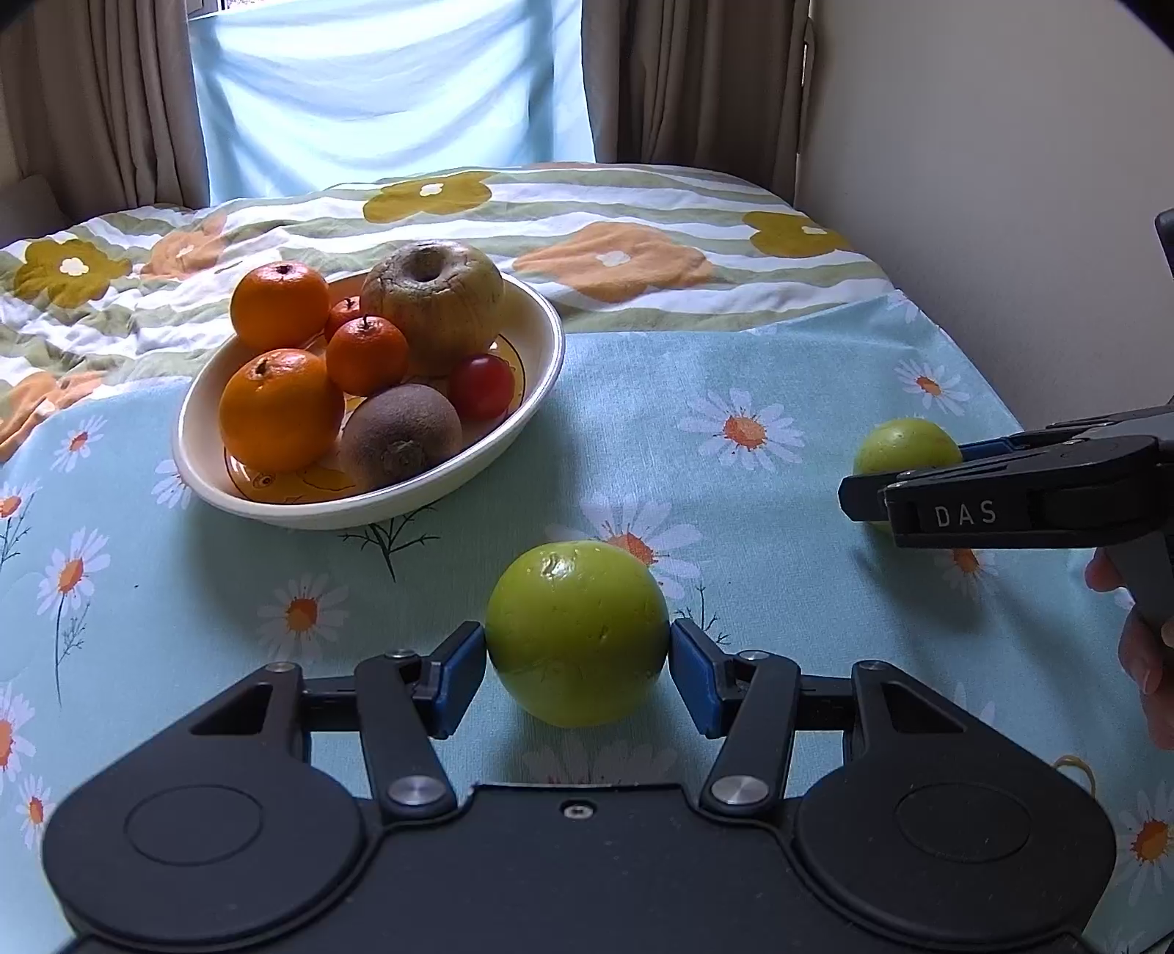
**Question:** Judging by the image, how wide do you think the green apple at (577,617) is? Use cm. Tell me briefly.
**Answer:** The green apple at (577,617) is approximately 4.7 cm in width.

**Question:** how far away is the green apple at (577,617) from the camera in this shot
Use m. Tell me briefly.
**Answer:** The green apple at (577,617) sits 0.132 m from the camera.

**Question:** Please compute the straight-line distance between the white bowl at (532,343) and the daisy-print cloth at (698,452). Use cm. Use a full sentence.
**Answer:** The daisy-print cloth at (698,452) lies at a distance from the white bowl at (532,343) of about 9.6 cm.

